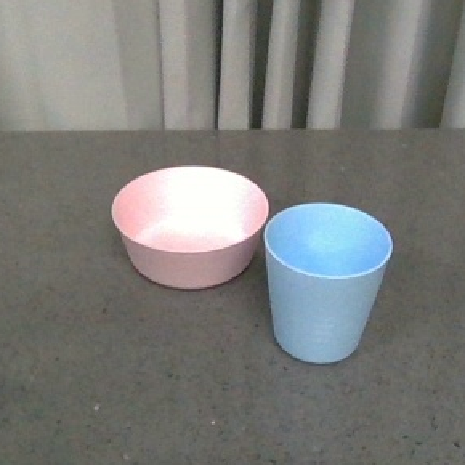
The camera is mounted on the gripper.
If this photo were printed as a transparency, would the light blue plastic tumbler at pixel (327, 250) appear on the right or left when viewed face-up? Right
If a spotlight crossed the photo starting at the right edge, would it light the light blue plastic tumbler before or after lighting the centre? Before
